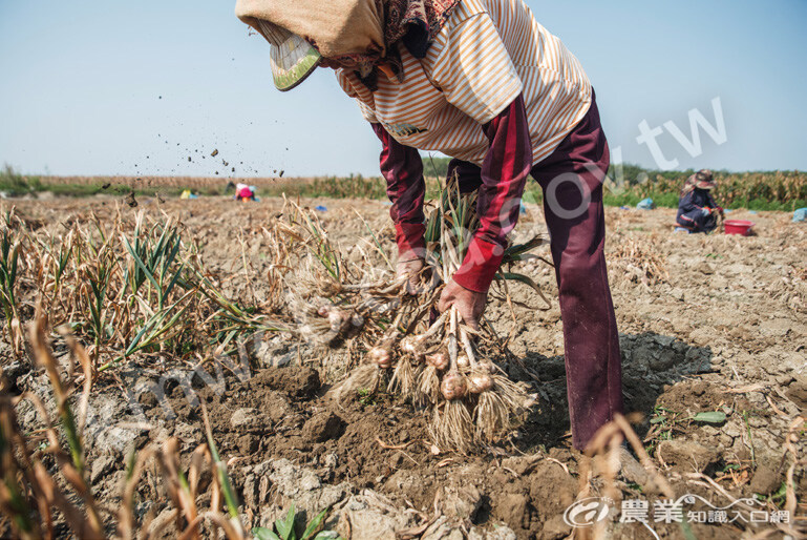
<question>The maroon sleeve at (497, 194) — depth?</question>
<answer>109.7 centimeters</answer>
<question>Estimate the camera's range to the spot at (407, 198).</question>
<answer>139.2 centimeters</answer>
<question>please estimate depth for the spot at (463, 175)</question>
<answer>144.0 centimeters</answer>
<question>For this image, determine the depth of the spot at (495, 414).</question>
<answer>115.1 centimeters</answer>
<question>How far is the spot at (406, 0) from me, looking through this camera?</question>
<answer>101.3 centimeters</answer>
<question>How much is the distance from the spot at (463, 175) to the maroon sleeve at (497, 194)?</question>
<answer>35.6 centimeters</answer>
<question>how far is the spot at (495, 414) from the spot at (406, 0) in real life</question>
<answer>81.4 centimeters</answer>
